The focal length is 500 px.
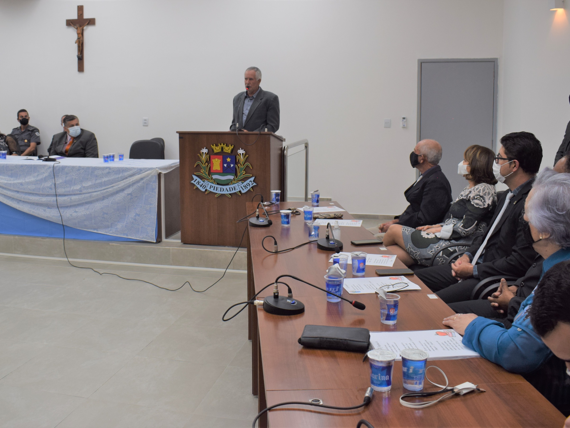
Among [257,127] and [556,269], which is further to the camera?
[257,127]

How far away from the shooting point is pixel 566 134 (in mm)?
4366

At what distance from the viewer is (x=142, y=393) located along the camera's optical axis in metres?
2.37

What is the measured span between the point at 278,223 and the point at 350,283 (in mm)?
1254

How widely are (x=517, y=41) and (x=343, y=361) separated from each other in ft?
19.7

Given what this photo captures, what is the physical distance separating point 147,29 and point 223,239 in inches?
161

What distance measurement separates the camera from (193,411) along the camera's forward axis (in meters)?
2.24

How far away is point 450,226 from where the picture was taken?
3.09 metres

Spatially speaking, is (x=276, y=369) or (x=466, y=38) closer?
(x=276, y=369)

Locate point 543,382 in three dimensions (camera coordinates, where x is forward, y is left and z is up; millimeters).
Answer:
(1398, -707, -462)

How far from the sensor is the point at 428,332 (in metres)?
1.49

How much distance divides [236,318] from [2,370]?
1442 millimetres

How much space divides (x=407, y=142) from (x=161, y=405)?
17.4ft

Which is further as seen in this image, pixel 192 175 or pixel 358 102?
pixel 358 102

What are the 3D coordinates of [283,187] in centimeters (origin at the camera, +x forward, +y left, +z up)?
(488, 2, 26)

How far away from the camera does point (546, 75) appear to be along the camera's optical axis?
5404 mm

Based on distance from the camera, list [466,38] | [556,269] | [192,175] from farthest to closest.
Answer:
[466,38] > [192,175] > [556,269]

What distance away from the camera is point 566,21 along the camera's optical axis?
5.01 meters

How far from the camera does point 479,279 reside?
259cm

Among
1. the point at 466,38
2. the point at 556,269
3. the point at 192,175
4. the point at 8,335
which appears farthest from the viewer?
the point at 466,38

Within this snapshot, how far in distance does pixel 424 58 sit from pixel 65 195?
186 inches

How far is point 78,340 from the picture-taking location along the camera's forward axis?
296 centimetres

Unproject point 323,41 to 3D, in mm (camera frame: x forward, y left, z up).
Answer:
(6656, -505, 2303)
